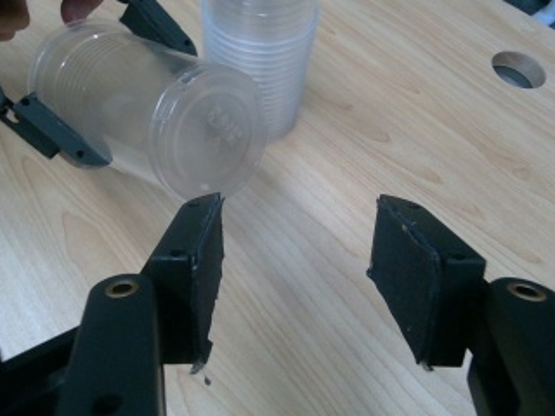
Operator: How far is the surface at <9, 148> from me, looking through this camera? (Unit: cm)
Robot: 26.1 centimetres.
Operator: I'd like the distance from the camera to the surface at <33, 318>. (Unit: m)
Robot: 0.211 metres.
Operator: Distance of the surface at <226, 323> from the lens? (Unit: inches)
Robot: 8.7 inches.
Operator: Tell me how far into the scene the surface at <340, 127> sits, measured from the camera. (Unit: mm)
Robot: 303 millimetres.
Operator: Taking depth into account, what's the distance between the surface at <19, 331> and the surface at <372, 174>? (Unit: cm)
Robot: 24.9 centimetres.
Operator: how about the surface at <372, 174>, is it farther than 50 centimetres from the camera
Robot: No.
